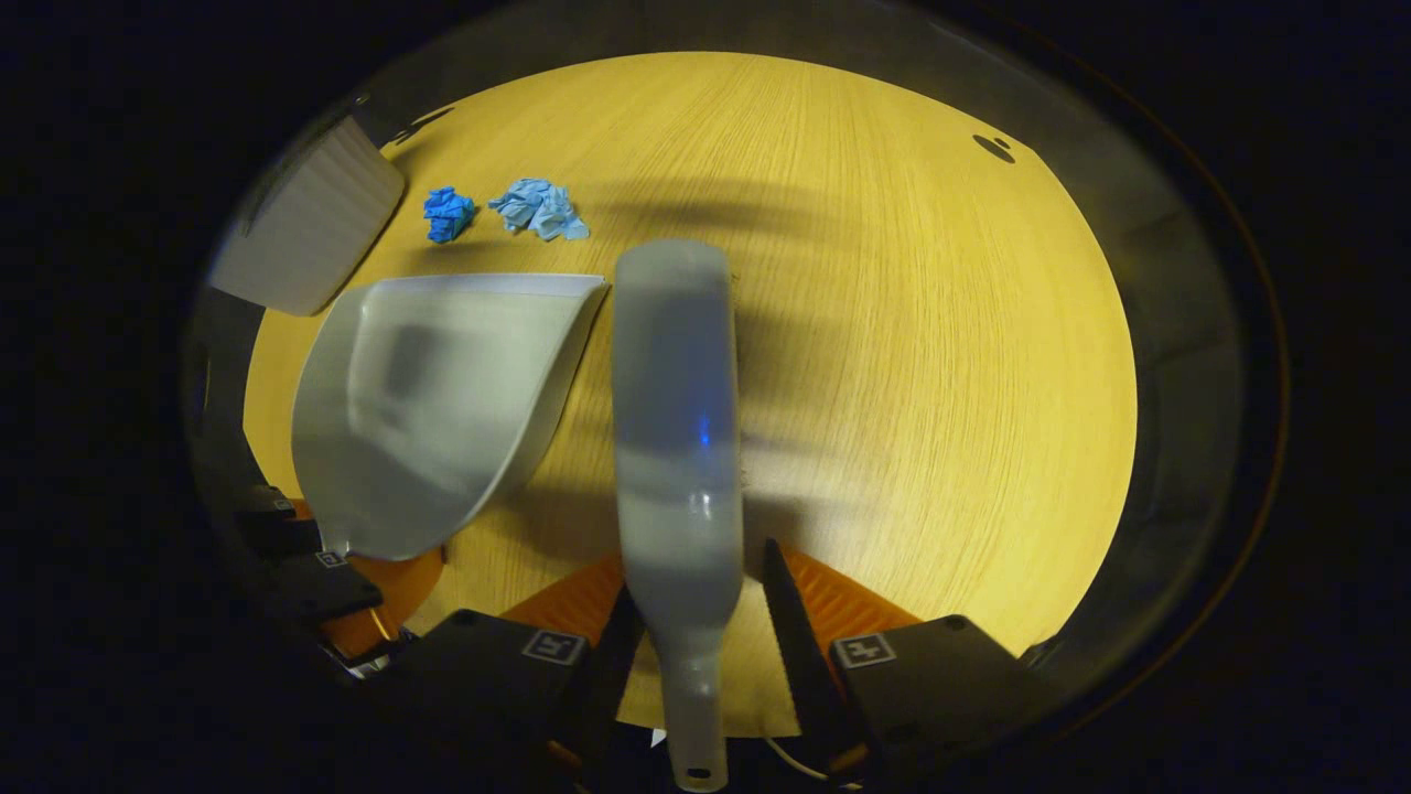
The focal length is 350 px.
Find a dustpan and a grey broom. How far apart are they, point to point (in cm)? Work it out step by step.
Dustpan: pixel (430, 408), depth: about 14.2 cm
Grey broom: pixel (675, 397), depth: about 9.4 cm
Offset across the image: about 13.5 cm
Depth offset = 14.2 - 9.4 = 4.8 cm
Total distance = sqrt(offset across the image^2 + depth offset^2) = sqrt(13.5^2 + 4.8^2) = 14.3 cm
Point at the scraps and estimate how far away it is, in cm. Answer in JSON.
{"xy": [448, 212], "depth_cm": 13.2}
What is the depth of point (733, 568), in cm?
9.7
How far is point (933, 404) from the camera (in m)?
0.132
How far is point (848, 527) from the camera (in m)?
0.128
